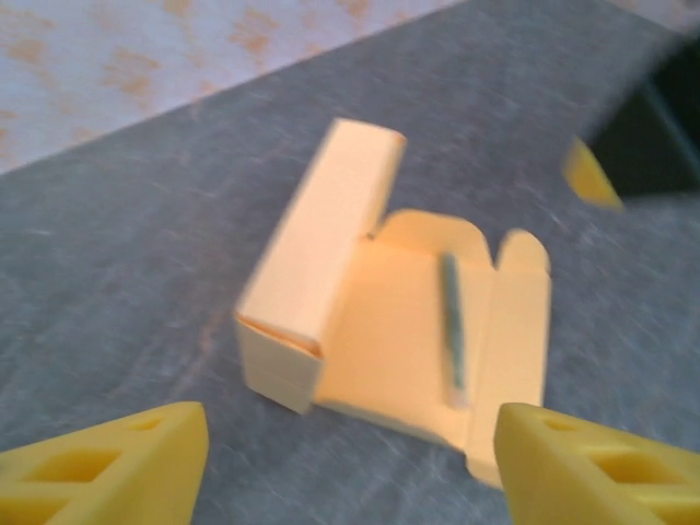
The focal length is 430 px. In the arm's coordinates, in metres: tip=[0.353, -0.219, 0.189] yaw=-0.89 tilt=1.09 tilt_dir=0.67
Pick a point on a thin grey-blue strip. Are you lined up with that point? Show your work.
Thin grey-blue strip: pixel (451, 327)
Where the gripper would land, going straight down: (349, 518)
Offset right in the picture ≈ 0.072 m
Offset up in the picture ≈ 0.118 m
Picture right, in the arm's axes = (cos(yaw), sin(yaw)) = (cos(-0.89), sin(-0.89)) = (0.629, -0.777)
Picture up, in the arm's axes = (-sin(yaw), cos(yaw)) = (0.777, 0.629)
Move = offset right · picture right + offset up · picture up = 0.072 · (0.629, -0.777) + 0.118 · (0.777, 0.629) = (0.137, 0.018) m
Target = tip + move = (0.353, -0.219) + (0.137, 0.018) = (0.490, -0.201) m
Distance to move = √(0.137² + 0.018²) = 0.138 m
Lined up (within 0.02 m)? 0.138 ≥ 0.02, so no
